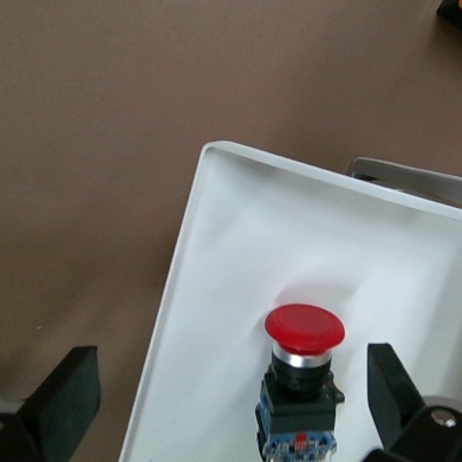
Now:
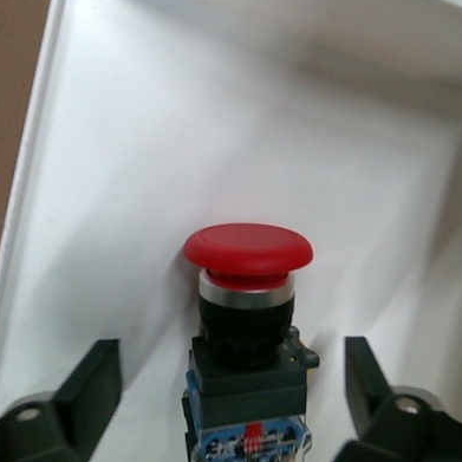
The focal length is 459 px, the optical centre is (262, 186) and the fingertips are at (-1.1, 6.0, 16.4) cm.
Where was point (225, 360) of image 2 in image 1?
[286, 394]
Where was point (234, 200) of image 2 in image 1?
[297, 287]
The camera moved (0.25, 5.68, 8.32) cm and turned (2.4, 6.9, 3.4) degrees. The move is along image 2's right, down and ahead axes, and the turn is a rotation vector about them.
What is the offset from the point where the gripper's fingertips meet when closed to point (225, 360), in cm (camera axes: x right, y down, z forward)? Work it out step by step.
In image 1: (286, 394)
Lens distortion: small
Without the rotation = (286, 394) rotated by (-2.4, -6.9, -3.4) degrees = (244, 417)
Disparity in y = 417 - 360 = 57 px
Pixels from centre = 417 - 186 = 231 px
Depth = (focal length × move down - pixels from centre × move ahead) / disparity = (459 × 5.68 - 231 × 8.32) / 57 = (2607.12 - 1921.92) / 57 = 685.2 / 57 = 12.0 cm
Right of the camera = (x - centre x) × depth / focal length = (225 - 262) × 12.0 / 459 = -1.0 cm
Down from the camera = (y - centre y) × depth / focal length = (360 - 186) × 12.0 / 459 = 4.5 cm
From the fingertips = (right, down, depth) - fingertips = (-1.0, 4.5, 12.0) - (-1.1, 6.0, 16.4) = (0.1, -1.5, -4.4) cm
Between the fingers? no
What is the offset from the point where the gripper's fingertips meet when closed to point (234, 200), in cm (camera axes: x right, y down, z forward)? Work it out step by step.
In image 1: (297, 287)
Lens distortion: small
Without the rotation = (297, 287) rotated by (-2.4, -6.9, -3.4) degrees = (248, 306)
Disparity in y = 306 - 200 = 106 px
Pixels from centre = 306 - 186 = 120 px
Depth = (focal length × move down - pixels from centre × move ahead) / disparity = (459 × 5.68 - 120 × 8.32) / 106 = (2607.12 - 998.4) / 106 = 1608.72 / 106 = 15.2 cm
Right of the camera = (x - centre x) × depth / focal length = (234 - 262) × 15.2 / 459 = -0.9 cm
Down from the camera = (y - centre y) × depth / focal length = (200 - 186) × 15.2 / 459 = 0.5 cm
From the fingertips = (right, down, depth) - fingertips = (-0.9, 0.5, 15.2) - (-1.1, 6.0, 16.4) = (0.2, -5.5, -1.2) cm
Between the fingers? no
